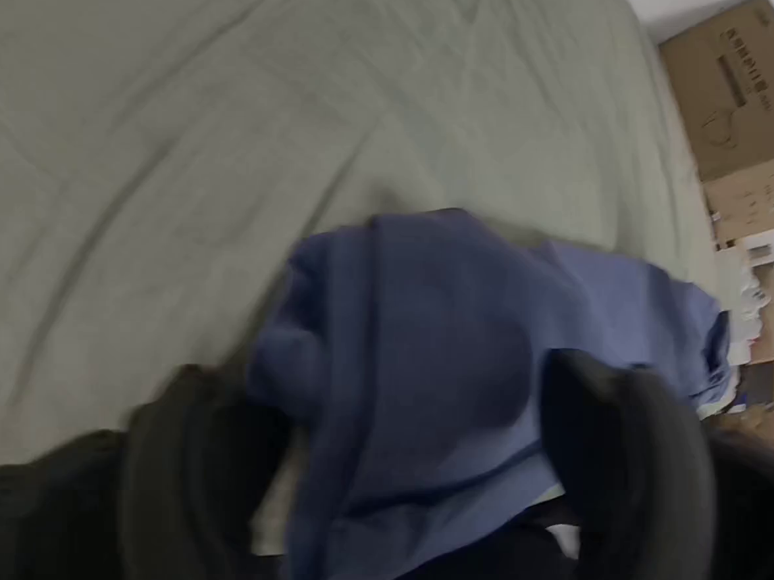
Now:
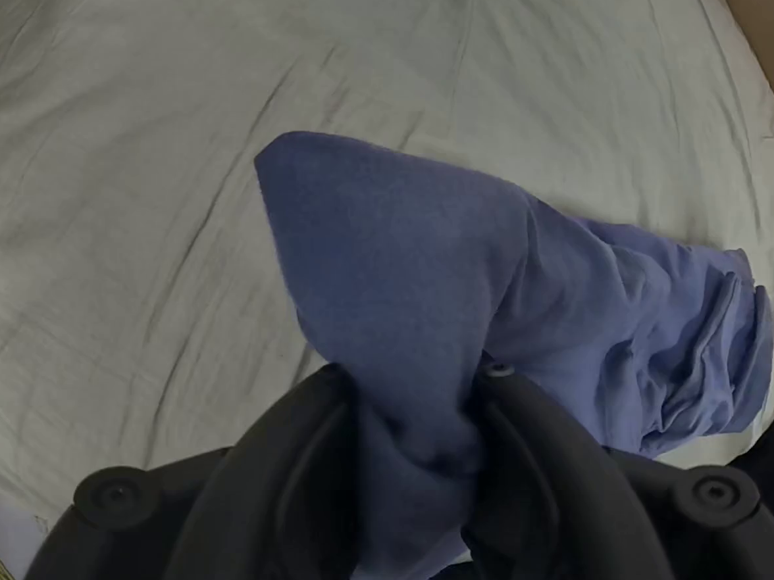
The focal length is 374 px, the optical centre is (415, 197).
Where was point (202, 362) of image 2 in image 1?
[177, 191]
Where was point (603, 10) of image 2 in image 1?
[581, 27]
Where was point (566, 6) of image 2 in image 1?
[556, 10]
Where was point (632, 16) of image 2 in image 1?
[600, 42]
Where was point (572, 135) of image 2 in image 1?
[558, 105]
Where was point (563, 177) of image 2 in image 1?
[551, 135]
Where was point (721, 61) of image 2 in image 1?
[658, 109]
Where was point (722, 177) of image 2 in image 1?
[655, 196]
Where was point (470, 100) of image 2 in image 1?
[487, 40]
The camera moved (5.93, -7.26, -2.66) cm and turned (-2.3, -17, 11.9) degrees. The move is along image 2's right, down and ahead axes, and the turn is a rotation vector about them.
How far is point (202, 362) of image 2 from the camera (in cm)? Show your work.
Same point in image 1: (177, 191)
Lens distortion: too large to triangulate
Estimated depth ≈ 14.8 cm
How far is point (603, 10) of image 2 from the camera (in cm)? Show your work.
Same point in image 1: (581, 27)
Lens distortion: too large to triangulate
Estimated depth ≈ 37.6 cm
